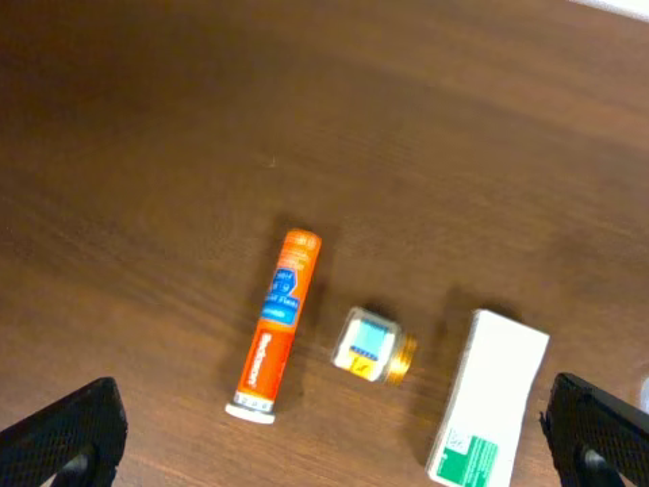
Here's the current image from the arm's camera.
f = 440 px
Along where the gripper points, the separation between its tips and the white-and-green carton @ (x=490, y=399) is 153 mm.
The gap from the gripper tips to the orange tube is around 225 mm.
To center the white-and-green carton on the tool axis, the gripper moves 103 mm right and 156 mm down.
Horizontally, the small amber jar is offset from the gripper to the right.
